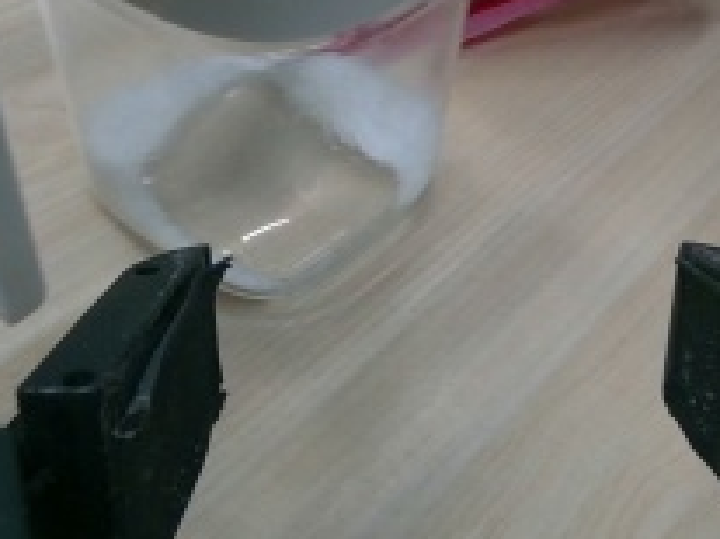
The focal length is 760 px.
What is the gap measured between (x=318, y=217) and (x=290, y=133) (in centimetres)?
2.9

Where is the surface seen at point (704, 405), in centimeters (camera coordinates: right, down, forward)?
(4.2, 1.7, 9.1)

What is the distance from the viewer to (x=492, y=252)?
180 mm

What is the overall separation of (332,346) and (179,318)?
0.260 feet

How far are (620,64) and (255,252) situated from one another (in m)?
0.137

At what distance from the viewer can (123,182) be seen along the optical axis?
17.8cm

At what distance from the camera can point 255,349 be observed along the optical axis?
0.159 m

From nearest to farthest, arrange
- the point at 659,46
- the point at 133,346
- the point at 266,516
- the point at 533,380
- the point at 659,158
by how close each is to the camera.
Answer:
the point at 133,346
the point at 266,516
the point at 533,380
the point at 659,158
the point at 659,46

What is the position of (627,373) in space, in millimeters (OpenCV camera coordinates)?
(58, 22, 161)

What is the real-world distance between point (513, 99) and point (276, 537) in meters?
0.142

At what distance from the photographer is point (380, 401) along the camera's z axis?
15.3 cm

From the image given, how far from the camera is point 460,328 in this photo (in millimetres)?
166

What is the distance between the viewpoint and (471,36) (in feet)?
0.768

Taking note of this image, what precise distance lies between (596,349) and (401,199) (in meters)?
0.060

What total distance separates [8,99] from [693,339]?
7.20 inches

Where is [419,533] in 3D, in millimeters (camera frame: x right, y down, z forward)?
(11, 47, 136)

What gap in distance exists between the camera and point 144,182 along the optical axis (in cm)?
18.1

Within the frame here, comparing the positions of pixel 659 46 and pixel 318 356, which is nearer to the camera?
pixel 318 356

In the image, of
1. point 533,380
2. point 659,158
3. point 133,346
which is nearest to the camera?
point 133,346

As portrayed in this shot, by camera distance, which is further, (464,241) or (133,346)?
(464,241)

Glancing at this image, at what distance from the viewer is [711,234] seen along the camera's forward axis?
0.623 ft

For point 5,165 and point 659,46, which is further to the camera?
point 659,46

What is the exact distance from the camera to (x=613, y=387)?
15.9 cm
